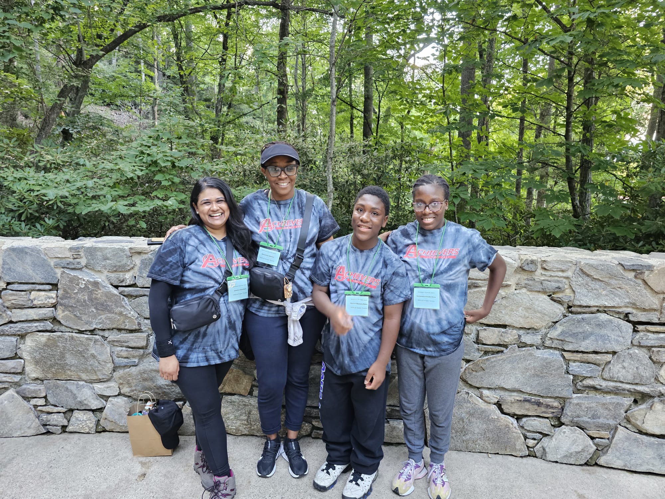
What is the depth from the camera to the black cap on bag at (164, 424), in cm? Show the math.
Edge pixels: (157, 401), (178, 443)
Physical size parallel to the image plane ≈ 29.6 cm
Size in the image = √((178 - 157)² + (443 - 401)²) = 47 px
Focal length ≈ 370 px
Depth = focal length · physical size / size in the image = 370 · 29.6 / 47 = 233.0 cm
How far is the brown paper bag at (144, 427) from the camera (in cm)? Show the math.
Edge pixels: (137, 401), (170, 455)
Physical size parallel to the image plane ≈ 39.8 cm
Size in the image = √((170 - 137)² + (455 - 401)²) = 63 px
Depth = focal length · physical size / size in the image = 370 · 39.8 / 63 = 233.7 cm
